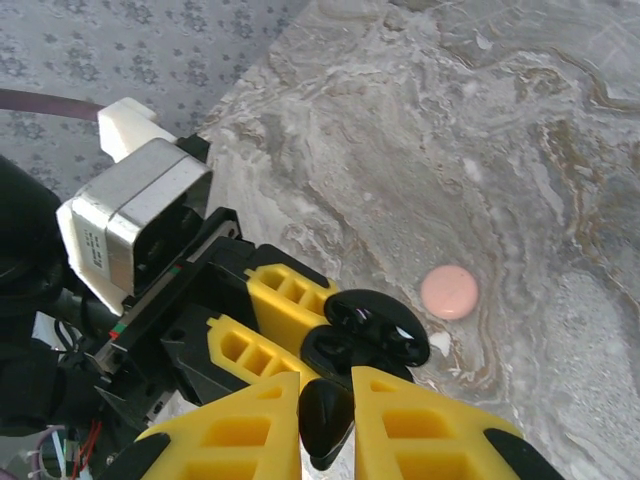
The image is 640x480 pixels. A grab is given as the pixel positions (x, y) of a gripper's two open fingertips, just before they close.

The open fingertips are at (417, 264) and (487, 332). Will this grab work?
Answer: Yes

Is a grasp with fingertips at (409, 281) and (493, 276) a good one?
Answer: Yes

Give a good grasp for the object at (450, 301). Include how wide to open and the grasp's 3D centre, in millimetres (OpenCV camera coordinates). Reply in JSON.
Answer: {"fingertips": [[415, 312], [487, 278]], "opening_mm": 71, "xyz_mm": [117, 51, 355]}

